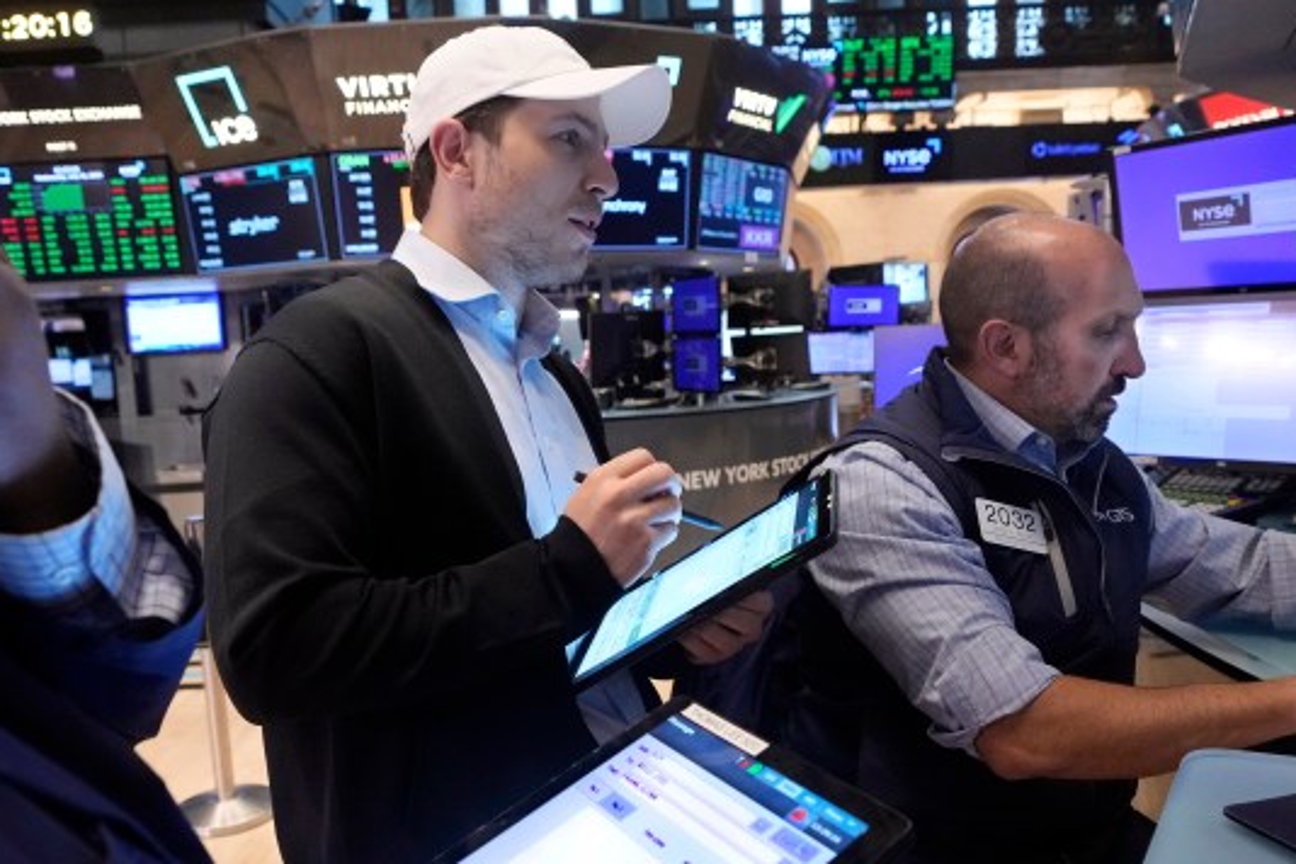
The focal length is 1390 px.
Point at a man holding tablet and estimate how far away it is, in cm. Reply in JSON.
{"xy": [440, 491], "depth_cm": 119.0}
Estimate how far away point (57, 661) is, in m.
0.807
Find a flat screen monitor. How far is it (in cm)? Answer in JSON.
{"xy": [81, 217], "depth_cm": 408.6}
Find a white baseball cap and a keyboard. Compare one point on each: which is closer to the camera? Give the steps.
White baseball cap: at (532, 81), depth ~ 129.4 cm
Keyboard: at (1229, 491), depth ~ 191.0 cm
Depths: 129.4 < 191.0
Closer to the camera: white baseball cap
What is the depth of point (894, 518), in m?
1.315
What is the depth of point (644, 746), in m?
1.007
